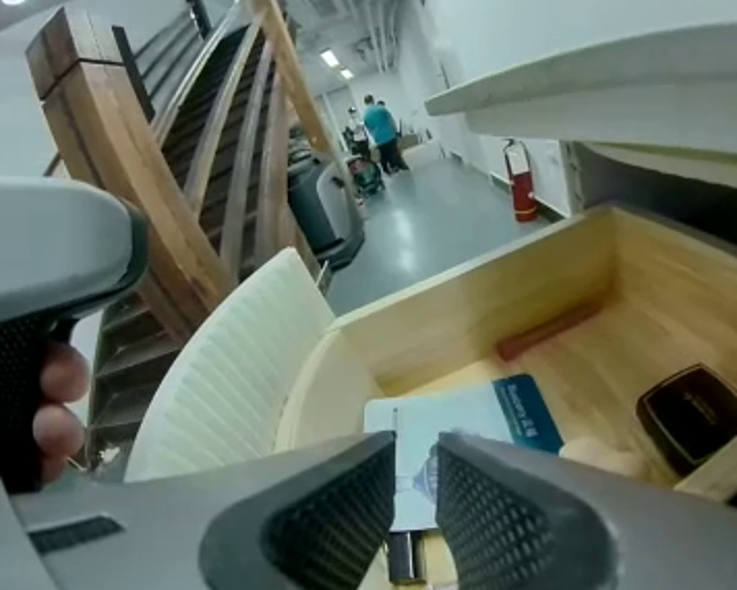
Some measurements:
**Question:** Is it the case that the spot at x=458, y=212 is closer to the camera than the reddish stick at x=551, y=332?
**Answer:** nope

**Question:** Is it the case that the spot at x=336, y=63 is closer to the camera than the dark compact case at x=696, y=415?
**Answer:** nope

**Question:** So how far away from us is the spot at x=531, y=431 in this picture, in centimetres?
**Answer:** 20 cm

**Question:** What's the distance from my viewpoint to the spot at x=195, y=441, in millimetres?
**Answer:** 135 mm

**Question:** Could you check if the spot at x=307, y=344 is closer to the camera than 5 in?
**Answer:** nope

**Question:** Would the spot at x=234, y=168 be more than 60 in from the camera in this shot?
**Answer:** nope

